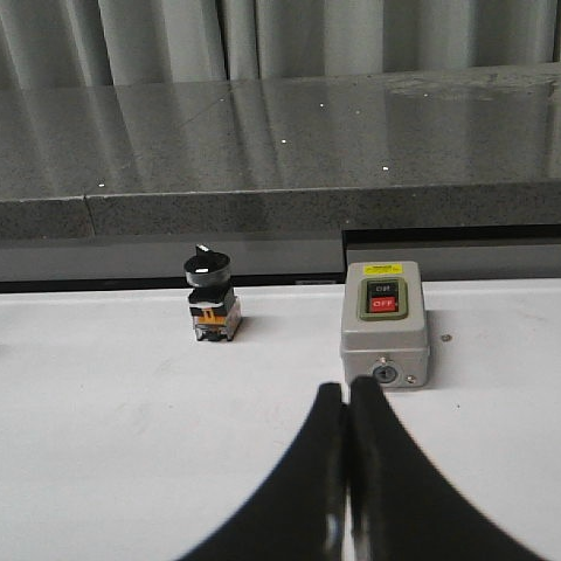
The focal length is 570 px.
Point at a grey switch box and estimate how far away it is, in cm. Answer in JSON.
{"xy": [382, 323], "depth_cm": 38.0}
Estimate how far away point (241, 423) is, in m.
0.38
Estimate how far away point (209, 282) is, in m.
0.44
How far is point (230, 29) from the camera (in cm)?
101.6
